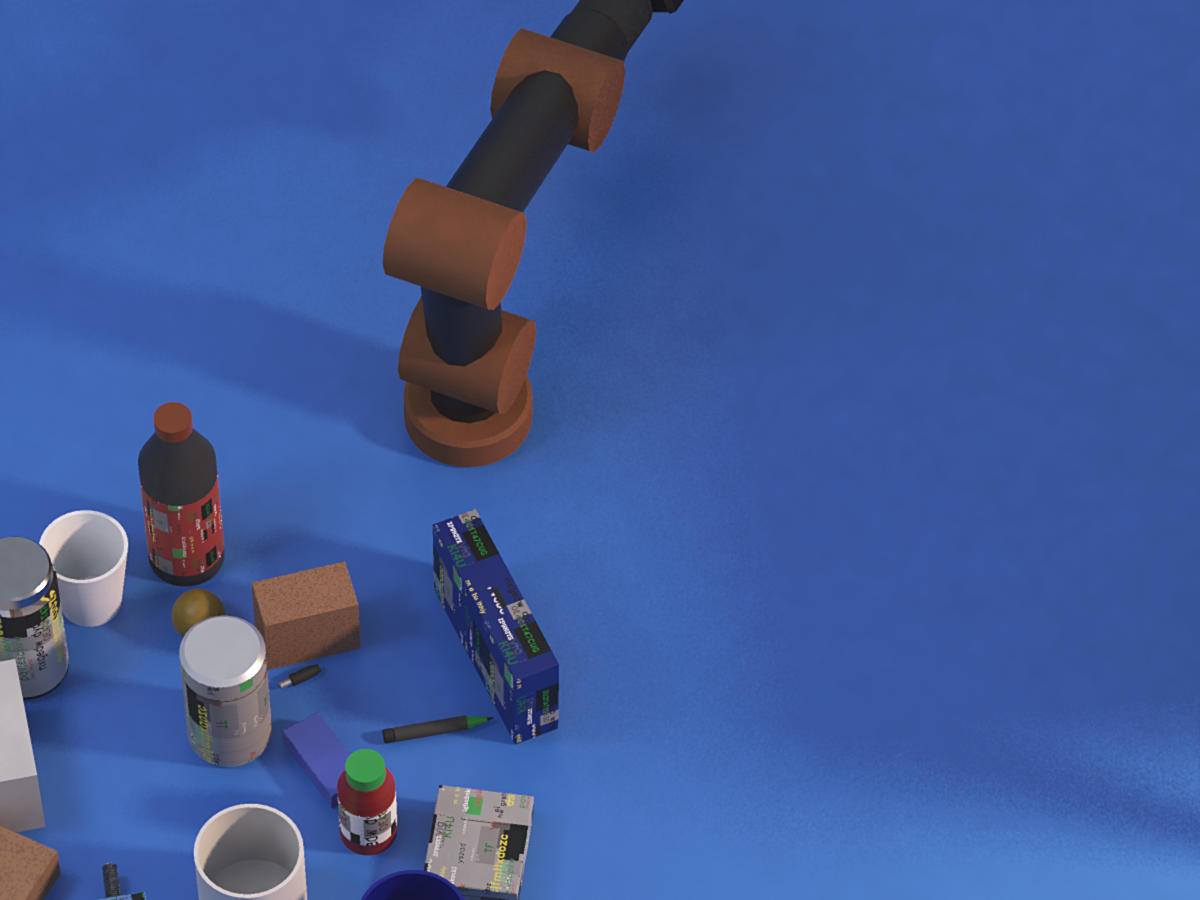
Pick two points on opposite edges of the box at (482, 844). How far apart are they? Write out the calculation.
Real size ≈ 7.5 cm
Opposite edges: (430, 836), (526, 852)
Size in the image = √((526 − 430)² + (852 − 836)²) = 97 px
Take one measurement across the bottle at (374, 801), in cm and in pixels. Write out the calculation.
Real size ≈ 4.3 cm
Opposite edges: (338, 803), (395, 800)
Size in the image = √((395 − 338)² + (803 − 800)²) = 57 px
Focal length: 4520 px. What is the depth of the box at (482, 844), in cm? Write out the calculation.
Distance = focal length × real size / size in the image = 4520 × 7.5 / 97 = 349.5 cm
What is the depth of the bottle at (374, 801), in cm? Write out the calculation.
Distance = focal length × real size / size in the image = 4520 × 4.3 / 57 = 341.0 cm
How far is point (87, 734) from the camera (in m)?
3.556
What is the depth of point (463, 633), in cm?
359.4
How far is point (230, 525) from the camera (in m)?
3.676
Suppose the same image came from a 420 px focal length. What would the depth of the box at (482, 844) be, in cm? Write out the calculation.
Distance = focal length × real size / size in the image = 420 × 7.5 / 97 = 32.5 cm
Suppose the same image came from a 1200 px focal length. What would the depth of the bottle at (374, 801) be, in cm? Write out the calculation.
Distance = focal length × real size / size in the image = 1200 × 4.3 / 57 = 90.5 cm
